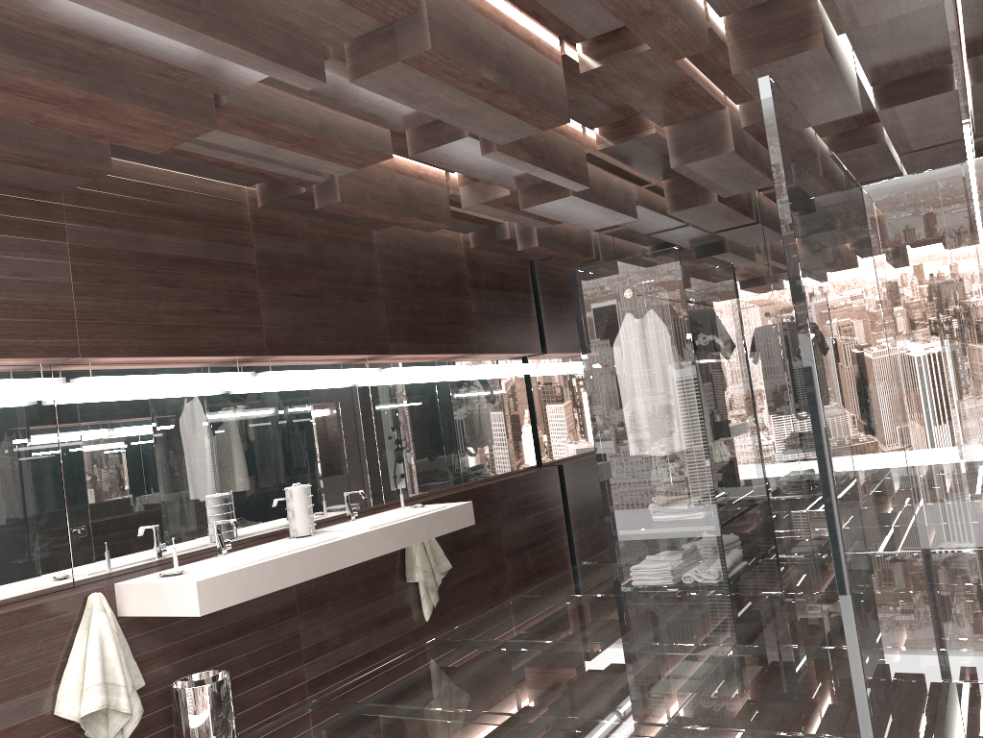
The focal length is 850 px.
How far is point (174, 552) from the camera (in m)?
3.63
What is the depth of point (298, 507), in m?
4.17
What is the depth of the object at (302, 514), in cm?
423.7
